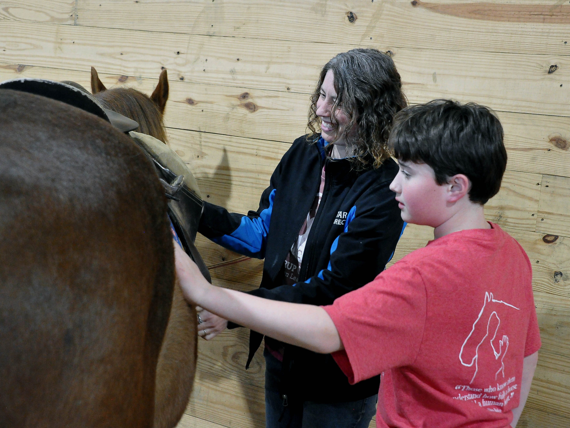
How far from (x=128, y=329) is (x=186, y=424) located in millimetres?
1431

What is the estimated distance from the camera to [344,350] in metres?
0.64

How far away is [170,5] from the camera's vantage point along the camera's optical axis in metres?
1.56

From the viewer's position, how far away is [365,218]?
1.01 meters

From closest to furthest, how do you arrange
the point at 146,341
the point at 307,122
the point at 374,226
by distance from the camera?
1. the point at 146,341
2. the point at 374,226
3. the point at 307,122

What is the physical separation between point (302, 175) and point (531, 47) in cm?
74

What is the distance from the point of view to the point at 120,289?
20.2 inches

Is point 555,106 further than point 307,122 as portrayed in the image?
No

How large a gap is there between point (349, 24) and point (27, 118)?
112 cm

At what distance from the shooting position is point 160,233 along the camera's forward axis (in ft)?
1.94

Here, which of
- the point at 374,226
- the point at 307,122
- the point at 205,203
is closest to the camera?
the point at 374,226

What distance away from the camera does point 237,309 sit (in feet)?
2.12

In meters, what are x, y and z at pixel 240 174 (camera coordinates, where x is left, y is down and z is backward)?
(0.16, -0.14, -1.55)

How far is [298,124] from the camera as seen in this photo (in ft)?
4.83

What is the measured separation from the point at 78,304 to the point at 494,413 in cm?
62

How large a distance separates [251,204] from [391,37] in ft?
2.30

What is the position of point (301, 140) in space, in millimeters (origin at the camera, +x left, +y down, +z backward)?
(-46, -208, -1258)

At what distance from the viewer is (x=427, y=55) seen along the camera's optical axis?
4.35ft

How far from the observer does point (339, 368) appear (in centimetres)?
103

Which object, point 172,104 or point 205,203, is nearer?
point 205,203

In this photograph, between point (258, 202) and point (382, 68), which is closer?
point (382, 68)

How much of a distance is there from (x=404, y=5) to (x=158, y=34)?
0.86 metres

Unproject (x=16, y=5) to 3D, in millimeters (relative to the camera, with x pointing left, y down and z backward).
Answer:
(1102, -853, -1771)
